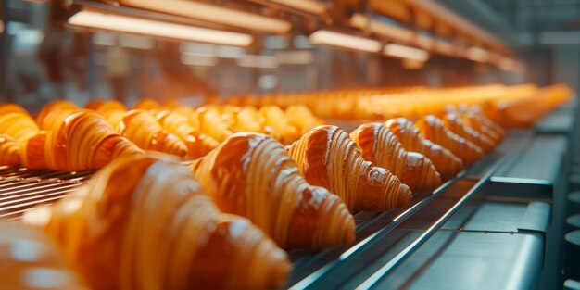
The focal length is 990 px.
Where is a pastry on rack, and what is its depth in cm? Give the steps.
Pixel: (272, 194)
Endpoints: (209, 153), (350, 240)
Apparent span = √((350 − 209)² + (240 − 153)²) = 166 px
Physical span ≈ 12.5 cm
Depth = focal length × physical span / apparent span = 990 × 12.5 / 166 = 74.5 cm
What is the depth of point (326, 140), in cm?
82.1
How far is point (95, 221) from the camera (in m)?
0.649
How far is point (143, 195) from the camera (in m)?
0.656
